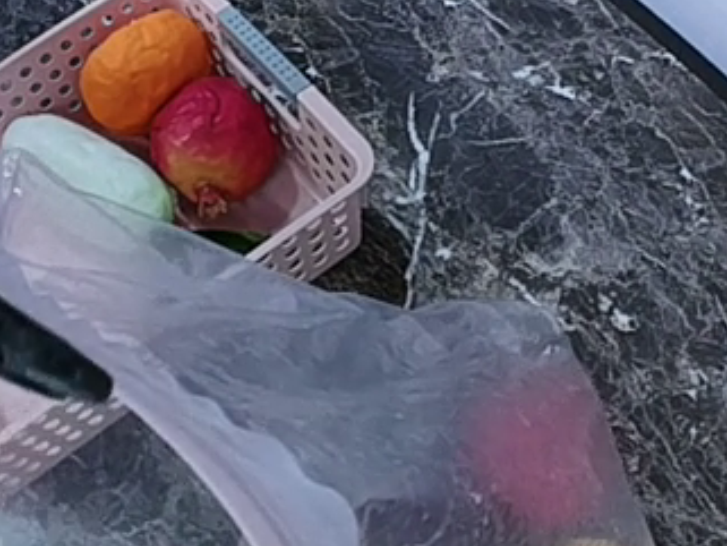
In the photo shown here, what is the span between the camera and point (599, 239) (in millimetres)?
441

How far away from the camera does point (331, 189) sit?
435 millimetres

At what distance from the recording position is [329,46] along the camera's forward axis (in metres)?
0.510

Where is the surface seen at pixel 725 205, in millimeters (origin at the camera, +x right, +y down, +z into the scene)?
(225, -41, 445)

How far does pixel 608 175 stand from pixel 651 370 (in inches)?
4.86

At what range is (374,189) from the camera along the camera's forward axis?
1.518 feet

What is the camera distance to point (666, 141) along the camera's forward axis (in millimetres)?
465

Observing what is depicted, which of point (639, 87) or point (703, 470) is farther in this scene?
point (639, 87)

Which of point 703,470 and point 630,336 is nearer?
point 703,470

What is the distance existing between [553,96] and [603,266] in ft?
0.396

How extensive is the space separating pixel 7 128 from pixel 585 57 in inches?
14.82

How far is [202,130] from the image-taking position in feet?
1.342

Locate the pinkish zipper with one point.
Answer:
(225, 427)

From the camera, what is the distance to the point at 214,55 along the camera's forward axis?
0.464 metres

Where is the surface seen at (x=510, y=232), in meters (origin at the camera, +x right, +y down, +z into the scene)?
(0.086, -0.024, 0.446)

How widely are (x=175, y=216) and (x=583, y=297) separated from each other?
236 mm

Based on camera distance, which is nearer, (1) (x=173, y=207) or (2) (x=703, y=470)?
(2) (x=703, y=470)

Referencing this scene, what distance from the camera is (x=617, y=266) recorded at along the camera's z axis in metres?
0.433
